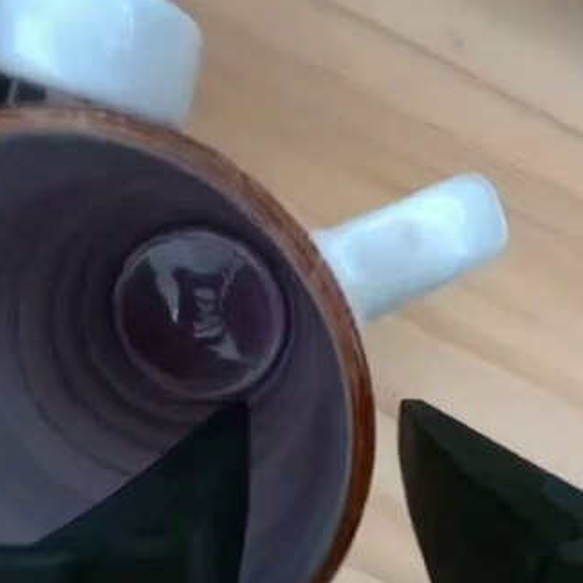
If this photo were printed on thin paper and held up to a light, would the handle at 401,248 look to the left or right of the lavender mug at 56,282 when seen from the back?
Left
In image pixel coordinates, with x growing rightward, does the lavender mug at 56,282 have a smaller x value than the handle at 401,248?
Yes
